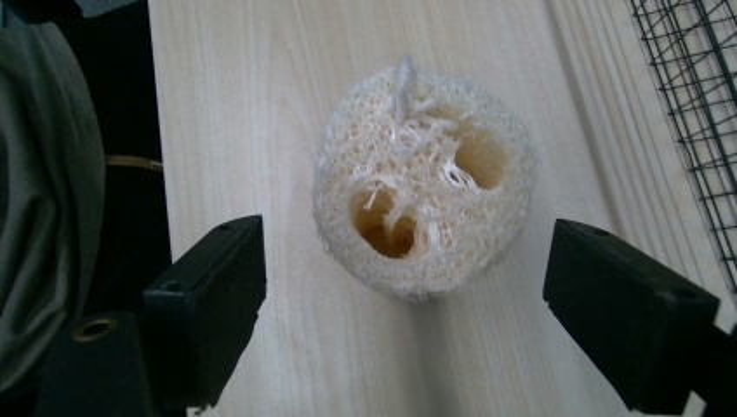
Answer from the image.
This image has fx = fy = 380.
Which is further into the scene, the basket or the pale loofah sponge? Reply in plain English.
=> The basket, by depth.
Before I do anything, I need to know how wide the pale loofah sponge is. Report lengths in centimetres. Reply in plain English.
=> My estimate is 6 cm.
